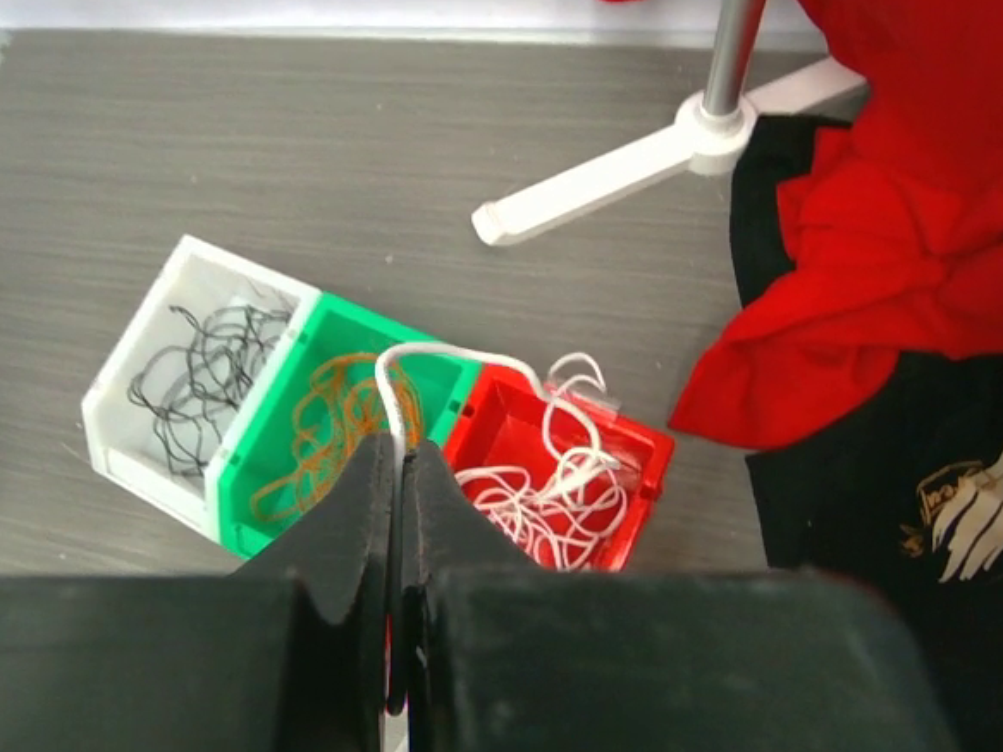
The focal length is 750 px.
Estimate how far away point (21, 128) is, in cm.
72.1
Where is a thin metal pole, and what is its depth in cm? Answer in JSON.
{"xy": [737, 24], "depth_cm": 43.4}
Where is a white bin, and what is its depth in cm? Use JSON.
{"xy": [209, 279], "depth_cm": 54.4}
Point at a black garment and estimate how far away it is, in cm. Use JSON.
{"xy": [959, 498], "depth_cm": 39.8}
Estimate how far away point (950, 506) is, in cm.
39.5
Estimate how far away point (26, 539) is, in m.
0.574
